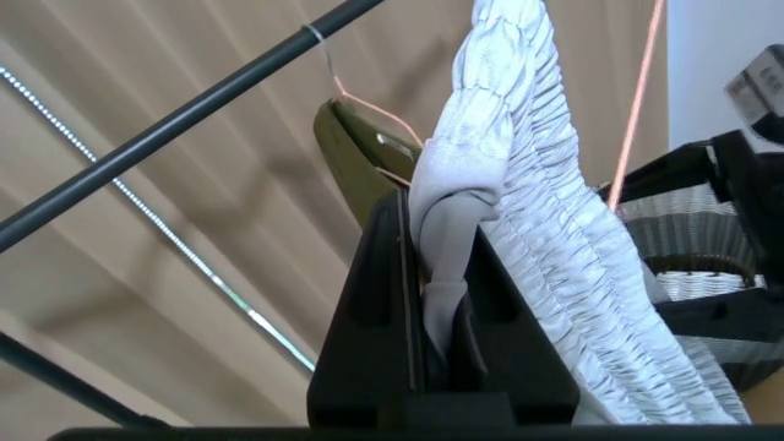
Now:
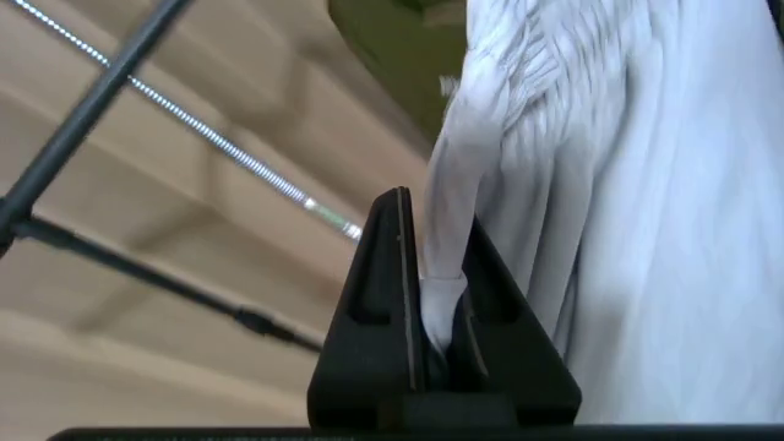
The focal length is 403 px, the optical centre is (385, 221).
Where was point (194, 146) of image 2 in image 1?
[140, 232]
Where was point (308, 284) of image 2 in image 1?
[218, 386]
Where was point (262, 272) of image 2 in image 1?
[173, 368]
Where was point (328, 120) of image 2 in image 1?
[279, 229]
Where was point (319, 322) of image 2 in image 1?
hidden
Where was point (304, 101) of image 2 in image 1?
[261, 208]
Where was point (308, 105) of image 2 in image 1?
[263, 213]
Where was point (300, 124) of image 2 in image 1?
[252, 228]
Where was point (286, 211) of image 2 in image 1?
[215, 308]
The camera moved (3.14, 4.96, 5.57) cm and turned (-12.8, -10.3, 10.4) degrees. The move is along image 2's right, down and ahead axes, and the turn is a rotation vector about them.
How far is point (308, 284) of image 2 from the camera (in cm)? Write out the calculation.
Same point in image 1: (218, 386)
Lens distortion: small
Corrected for the turn = (218, 386) rotated by (12.8, 10.3, -10.4) degrees = (326, 301)
Disparity in x = 326 − 308 = 18 px
Pixels from centre = 326 − 385 = -59 px
Depth = (focal length × move right − pixels from centre × move ahead) ÷ disparity = (403 × 3.14 − (-59) × 5.57) ÷ 18 = (1265.42 − (-328.63)) ÷ 18 = 1594.05 ÷ 18 = 88.6 cm
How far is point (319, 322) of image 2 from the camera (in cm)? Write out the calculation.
Same point in image 1: hidden, so can't triangulate
Depth ≈ 92.0 cm
